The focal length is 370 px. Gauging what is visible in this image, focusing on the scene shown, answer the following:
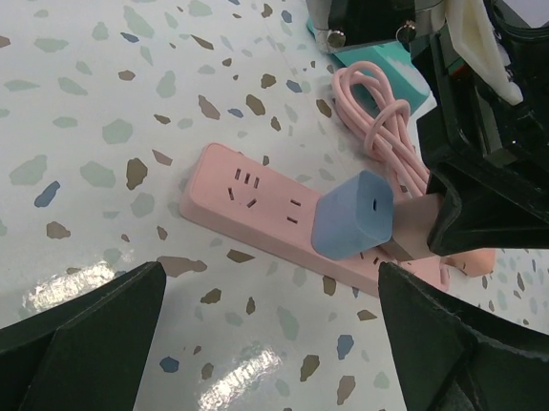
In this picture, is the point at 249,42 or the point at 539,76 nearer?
the point at 539,76

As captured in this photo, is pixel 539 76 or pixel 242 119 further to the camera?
pixel 242 119

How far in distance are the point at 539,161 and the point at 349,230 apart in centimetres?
10.1

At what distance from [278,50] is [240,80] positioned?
0.200ft

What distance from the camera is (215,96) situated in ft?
0.886

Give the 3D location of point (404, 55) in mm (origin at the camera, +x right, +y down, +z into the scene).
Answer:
(124, -143, 348)

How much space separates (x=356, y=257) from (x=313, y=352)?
0.218 ft

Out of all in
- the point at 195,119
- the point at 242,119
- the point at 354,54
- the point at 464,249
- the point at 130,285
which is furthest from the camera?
the point at 354,54

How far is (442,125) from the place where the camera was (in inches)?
4.89

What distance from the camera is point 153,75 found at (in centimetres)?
25.1

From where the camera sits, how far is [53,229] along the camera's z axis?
18.9cm

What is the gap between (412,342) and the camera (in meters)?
0.107

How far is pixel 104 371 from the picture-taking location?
3.93 inches

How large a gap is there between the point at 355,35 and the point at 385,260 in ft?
0.600

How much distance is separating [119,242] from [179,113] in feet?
0.316

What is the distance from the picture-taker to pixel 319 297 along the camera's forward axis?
0.827 ft

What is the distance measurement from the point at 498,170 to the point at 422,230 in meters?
0.097

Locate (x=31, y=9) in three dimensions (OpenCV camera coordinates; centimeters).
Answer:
(-14.3, -11.6, 22.5)

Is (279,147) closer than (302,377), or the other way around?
(302,377)

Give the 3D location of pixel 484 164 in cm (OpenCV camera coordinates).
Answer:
(7.0, -1.4, 12.1)

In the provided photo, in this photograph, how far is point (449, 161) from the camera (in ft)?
0.403

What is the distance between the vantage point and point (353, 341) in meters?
0.253

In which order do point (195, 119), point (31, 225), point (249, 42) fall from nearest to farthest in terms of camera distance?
point (31, 225) < point (195, 119) < point (249, 42)
